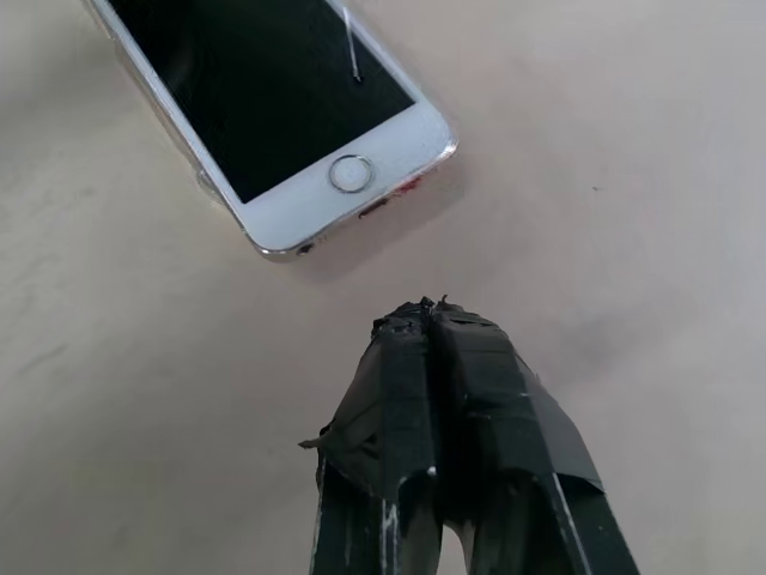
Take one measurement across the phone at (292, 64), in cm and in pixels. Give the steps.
Actual size ≈ 6.0 cm
Edges: (176, 139), (360, 22)
Size in pixels = √((360 - 176)² + (139 - 22)²) = 218 px
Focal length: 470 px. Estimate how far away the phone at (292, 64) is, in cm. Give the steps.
Depth = focal length × actual size / size in pixels = 470 × 6.0 / 218 = 12.9 cm
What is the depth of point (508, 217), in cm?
12.6
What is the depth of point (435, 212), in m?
0.124
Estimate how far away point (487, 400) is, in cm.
6.3
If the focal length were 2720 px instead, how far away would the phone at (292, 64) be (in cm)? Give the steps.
Depth = focal length × actual size / size in pixels = 2720 × 6.0 / 218 = 74.9 cm
